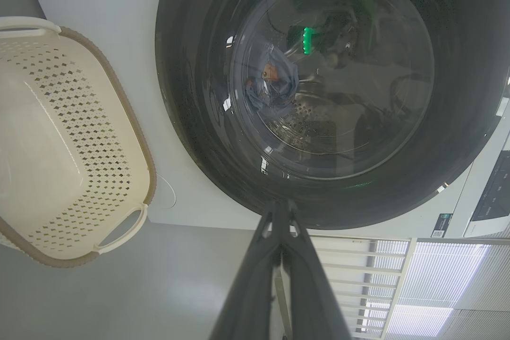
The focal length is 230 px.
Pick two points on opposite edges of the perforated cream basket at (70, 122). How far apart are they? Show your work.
Actual size ≈ 30.5 cm
Endpoints: (70, 29), (70, 266)
Size in pixels = 266 − 29 = 237 px
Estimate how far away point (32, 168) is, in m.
0.35
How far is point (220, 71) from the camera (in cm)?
33.4
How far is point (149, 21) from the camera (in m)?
0.32
